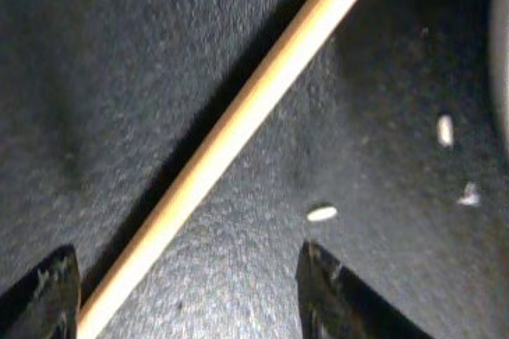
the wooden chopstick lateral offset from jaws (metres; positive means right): 0.018
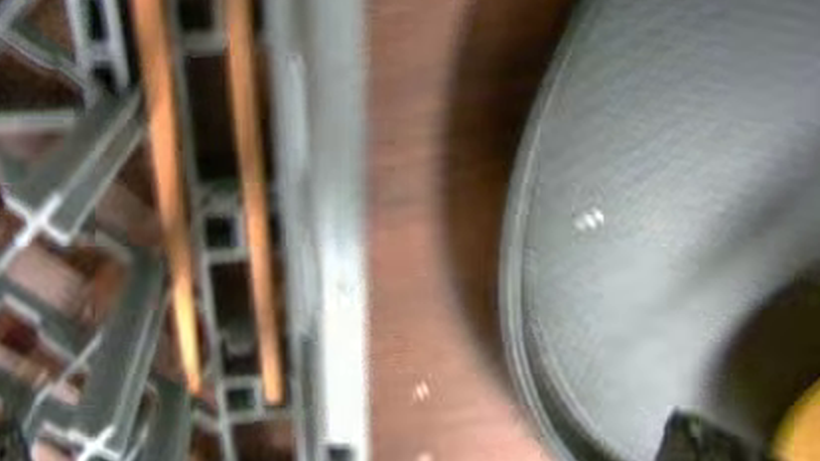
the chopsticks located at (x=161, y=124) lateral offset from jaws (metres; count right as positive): -0.053
